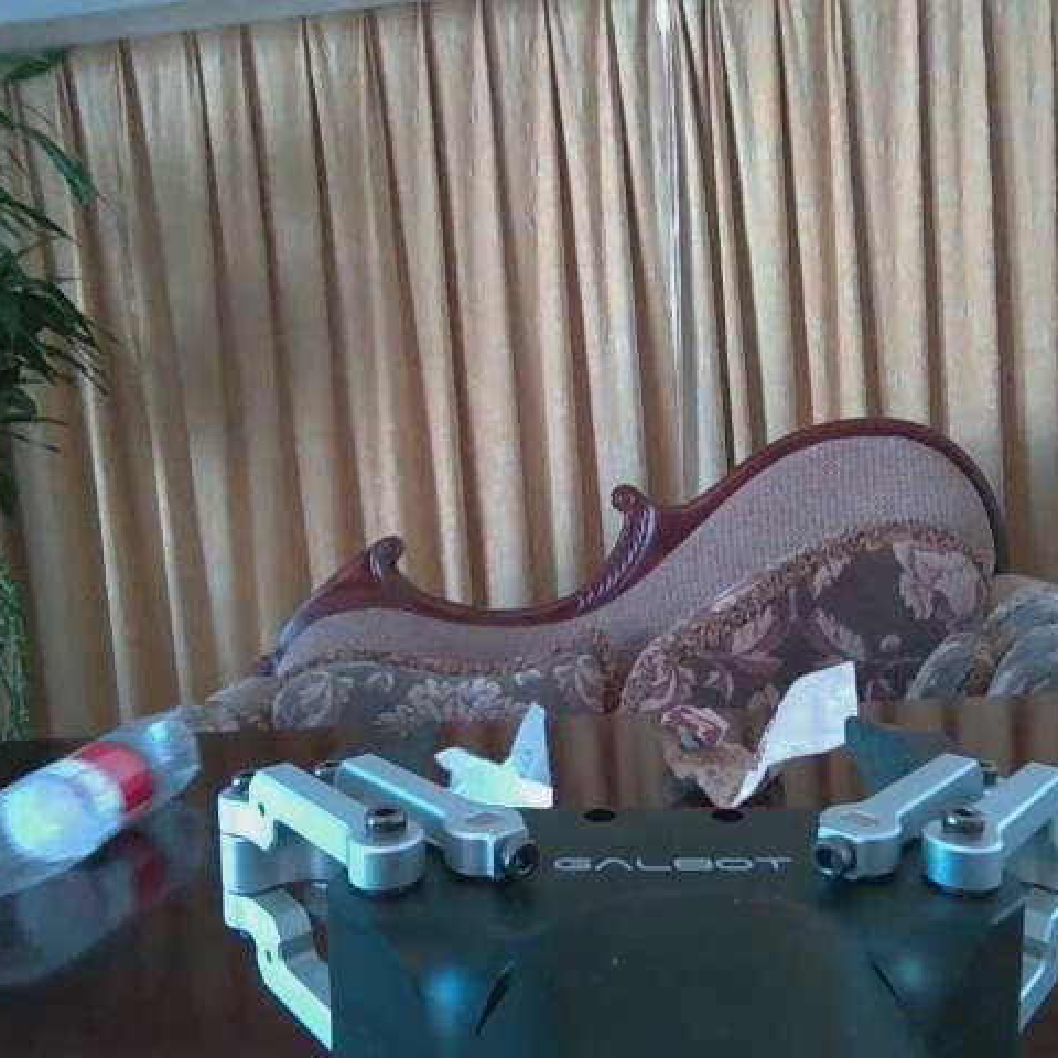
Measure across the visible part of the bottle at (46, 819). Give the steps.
Physical size ≈ 6.3 cm
Opposite edges: (24, 776), (72, 868)
Apparent size = √((72 - 24)² + (868 - 776)²) = 104 px
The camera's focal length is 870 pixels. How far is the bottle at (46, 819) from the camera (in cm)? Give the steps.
Distance = focal length · physical size / apparent size = 870 · 6.3 / 104 = 52.7 cm
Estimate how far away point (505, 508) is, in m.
2.487
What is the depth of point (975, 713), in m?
0.699
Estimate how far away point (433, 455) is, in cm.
251.2
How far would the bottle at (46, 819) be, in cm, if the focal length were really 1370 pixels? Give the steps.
Distance = focal length · physical size / apparent size = 1370 · 6.3 / 104 = 83.0 cm
